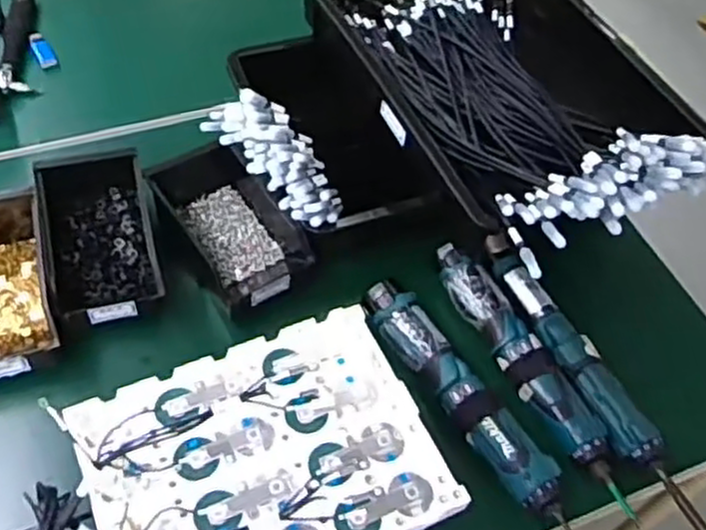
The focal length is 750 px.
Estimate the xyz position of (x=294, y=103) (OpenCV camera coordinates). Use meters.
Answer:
(-0.067, -0.184, 0.855)

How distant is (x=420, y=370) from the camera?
0.727 m

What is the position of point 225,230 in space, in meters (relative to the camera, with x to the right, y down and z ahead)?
(-0.140, -0.038, 0.820)

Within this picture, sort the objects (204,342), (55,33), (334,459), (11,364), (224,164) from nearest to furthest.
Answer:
1. (334,459)
2. (11,364)
3. (204,342)
4. (224,164)
5. (55,33)

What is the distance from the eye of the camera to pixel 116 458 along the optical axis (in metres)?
0.519

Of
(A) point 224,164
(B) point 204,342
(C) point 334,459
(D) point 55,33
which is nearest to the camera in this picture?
(C) point 334,459

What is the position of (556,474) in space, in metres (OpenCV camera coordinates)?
(0.177, 0.183, 0.660)

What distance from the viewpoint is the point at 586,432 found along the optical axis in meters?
0.694

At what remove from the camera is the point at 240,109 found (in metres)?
0.759

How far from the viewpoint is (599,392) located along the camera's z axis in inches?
28.03

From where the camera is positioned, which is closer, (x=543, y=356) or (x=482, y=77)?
(x=543, y=356)

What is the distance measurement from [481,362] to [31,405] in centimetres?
43.6

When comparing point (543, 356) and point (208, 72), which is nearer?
point (543, 356)

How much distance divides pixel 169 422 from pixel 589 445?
1.244 ft

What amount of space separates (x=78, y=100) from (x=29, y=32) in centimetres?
15.0

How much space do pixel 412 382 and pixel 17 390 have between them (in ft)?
1.232

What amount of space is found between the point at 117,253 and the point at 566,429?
18.74 inches

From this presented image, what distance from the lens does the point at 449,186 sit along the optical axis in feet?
2.269

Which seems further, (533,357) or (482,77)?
(482,77)

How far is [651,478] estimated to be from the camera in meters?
0.689

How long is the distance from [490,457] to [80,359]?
395 mm

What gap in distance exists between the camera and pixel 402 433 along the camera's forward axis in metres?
0.557

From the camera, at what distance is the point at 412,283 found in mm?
810
